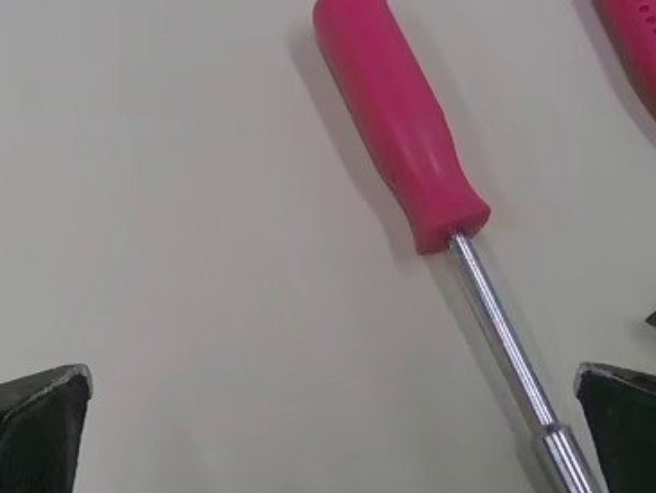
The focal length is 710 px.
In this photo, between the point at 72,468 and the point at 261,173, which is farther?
the point at 261,173

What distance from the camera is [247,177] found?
20.0cm

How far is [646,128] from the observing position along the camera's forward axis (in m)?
0.226

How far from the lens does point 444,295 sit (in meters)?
0.191

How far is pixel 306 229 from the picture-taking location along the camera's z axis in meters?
0.194

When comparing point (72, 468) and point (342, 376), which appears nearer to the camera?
point (72, 468)

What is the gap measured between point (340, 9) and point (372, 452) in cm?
12.6

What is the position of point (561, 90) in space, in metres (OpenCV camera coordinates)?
(0.071, -0.047, 0.229)

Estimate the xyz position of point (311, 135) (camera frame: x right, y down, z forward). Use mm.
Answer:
(-5, -32, 209)

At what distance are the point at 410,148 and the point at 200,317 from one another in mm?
72

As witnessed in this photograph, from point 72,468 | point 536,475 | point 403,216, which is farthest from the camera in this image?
point 403,216

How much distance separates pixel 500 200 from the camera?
20.8 cm

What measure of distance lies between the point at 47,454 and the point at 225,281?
0.106 m

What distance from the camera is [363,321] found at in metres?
0.184

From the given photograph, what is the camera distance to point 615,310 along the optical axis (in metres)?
0.196

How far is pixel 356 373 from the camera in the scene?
17.7cm

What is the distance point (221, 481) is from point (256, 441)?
12 mm

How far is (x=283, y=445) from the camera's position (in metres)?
0.165

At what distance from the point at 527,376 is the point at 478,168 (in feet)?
0.211

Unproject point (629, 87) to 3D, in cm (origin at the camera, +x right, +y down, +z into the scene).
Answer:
(9.3, -4.9, 23.3)

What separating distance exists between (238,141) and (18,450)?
144 millimetres

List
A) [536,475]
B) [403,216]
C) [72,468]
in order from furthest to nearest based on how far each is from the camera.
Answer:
1. [403,216]
2. [536,475]
3. [72,468]
